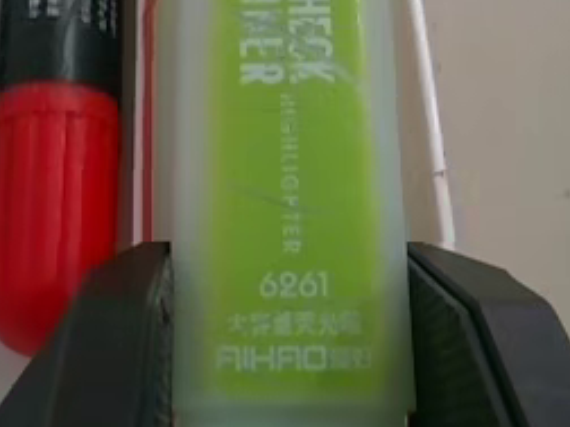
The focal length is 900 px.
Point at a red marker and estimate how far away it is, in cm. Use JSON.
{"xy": [53, 172], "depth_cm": 10.4}
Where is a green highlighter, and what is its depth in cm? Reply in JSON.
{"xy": [288, 238], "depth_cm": 9.2}
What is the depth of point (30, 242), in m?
0.10
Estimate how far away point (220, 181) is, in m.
0.10
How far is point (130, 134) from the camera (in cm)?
11.3
